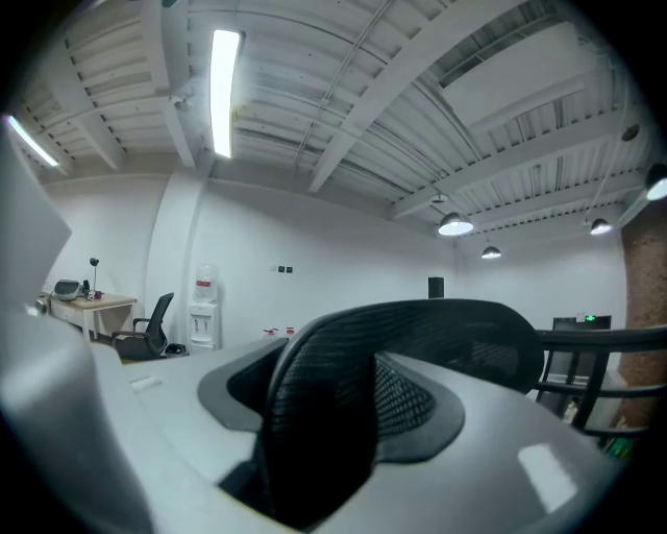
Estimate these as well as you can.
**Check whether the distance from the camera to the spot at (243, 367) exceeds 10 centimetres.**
no

